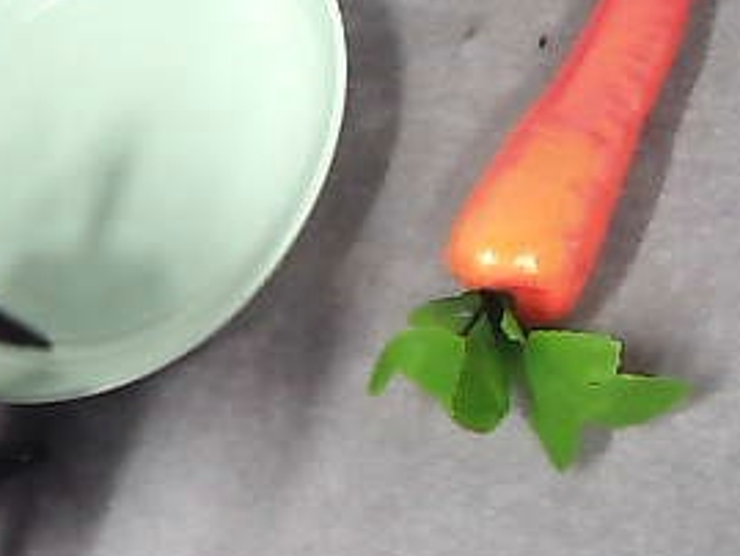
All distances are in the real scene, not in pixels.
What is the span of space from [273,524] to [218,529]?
18mm

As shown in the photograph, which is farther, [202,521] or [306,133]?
[306,133]

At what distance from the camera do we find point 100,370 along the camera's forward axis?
401 millimetres

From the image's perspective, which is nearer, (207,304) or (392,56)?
(207,304)

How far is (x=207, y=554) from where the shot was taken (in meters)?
0.380

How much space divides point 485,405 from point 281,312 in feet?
0.299

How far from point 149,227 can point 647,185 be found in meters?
0.165

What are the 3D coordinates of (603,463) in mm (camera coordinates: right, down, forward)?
(66, 53, 358)

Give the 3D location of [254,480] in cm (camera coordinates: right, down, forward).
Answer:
(-3.6, 6.3, 38.6)

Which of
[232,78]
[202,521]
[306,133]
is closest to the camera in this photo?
[202,521]

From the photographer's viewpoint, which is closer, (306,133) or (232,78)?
(306,133)

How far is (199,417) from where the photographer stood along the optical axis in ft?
1.313

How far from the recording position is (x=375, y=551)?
1.201ft

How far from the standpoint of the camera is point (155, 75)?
0.457 m

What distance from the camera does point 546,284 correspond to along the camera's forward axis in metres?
0.352

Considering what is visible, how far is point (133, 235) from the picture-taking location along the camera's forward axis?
43.5 centimetres

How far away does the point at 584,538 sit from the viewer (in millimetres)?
351

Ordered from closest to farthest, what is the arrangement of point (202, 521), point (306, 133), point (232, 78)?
point (202, 521)
point (306, 133)
point (232, 78)

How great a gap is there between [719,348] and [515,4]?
13.6 centimetres

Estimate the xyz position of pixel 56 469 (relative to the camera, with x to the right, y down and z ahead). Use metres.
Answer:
(-0.105, 0.064, 0.407)

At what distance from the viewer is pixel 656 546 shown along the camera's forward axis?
345 mm

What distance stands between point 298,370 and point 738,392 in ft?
0.425

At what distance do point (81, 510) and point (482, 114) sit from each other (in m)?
0.184
